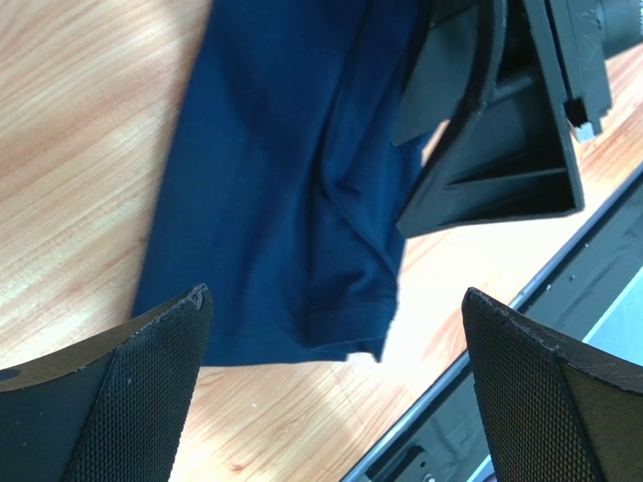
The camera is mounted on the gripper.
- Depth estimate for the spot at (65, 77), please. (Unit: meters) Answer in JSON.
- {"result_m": 0.188}
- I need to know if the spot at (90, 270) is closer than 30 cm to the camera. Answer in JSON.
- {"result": true}
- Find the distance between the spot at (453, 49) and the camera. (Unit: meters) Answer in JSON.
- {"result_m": 0.238}
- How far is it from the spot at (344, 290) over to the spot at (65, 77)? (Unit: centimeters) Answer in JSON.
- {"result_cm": 18.8}
